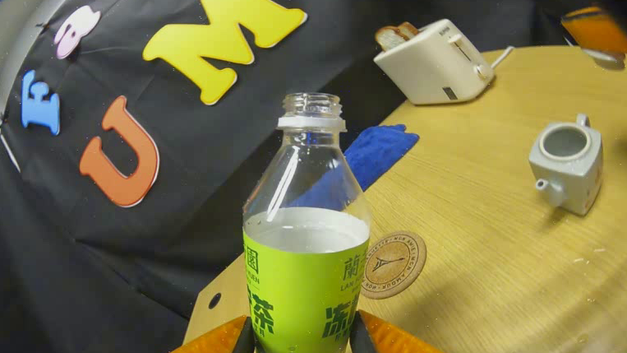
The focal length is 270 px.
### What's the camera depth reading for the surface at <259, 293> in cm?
Looks like 10.0 centimeters.

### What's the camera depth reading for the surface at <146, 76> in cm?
Looks like 51.2 centimeters.

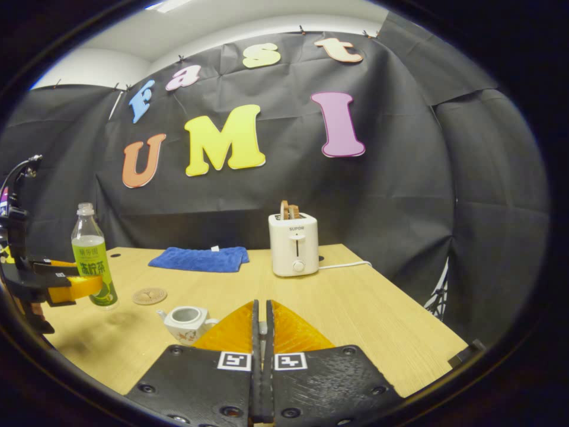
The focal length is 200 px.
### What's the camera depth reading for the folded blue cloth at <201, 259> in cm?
Looks like 60.8 centimeters.

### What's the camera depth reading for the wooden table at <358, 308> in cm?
Looks like 30.9 centimeters.

